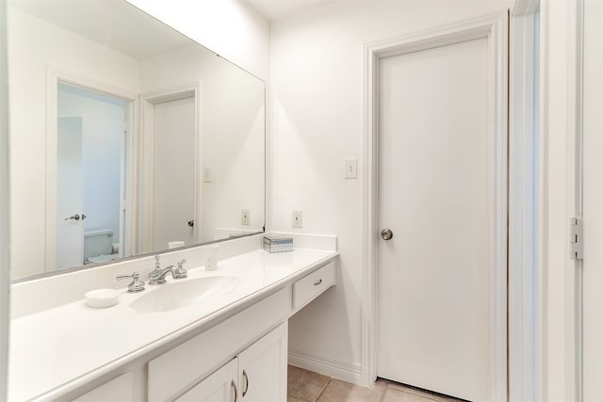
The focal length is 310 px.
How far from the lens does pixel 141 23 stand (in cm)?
128

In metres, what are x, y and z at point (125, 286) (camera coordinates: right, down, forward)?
(-0.67, 0.33, 1.16)

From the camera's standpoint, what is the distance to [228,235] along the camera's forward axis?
1762 millimetres

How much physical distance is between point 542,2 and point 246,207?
5.24ft

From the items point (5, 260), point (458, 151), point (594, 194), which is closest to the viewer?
point (5, 260)

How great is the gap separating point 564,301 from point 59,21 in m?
1.72

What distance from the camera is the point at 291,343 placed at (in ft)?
6.64

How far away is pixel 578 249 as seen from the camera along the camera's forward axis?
0.73 m

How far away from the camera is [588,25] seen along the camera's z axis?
0.67 meters

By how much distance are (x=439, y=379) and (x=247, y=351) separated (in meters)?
1.24

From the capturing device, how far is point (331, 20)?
1.88 metres

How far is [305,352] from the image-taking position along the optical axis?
6.48ft

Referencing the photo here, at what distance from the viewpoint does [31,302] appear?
2.98 ft

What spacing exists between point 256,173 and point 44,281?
4.12 feet

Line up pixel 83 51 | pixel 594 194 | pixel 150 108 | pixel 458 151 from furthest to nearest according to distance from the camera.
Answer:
pixel 458 151 → pixel 150 108 → pixel 83 51 → pixel 594 194

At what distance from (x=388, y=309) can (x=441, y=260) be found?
0.43 m

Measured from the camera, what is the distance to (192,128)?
1.55m

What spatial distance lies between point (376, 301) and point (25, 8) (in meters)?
1.99

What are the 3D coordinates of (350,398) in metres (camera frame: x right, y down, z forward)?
(0.27, 1.09, 1.67)

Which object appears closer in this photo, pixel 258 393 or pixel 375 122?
pixel 258 393

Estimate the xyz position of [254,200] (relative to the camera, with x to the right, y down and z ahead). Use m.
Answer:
(-0.30, -0.01, 1.99)

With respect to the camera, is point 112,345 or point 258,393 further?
point 258,393

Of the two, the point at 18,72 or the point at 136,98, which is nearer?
the point at 18,72
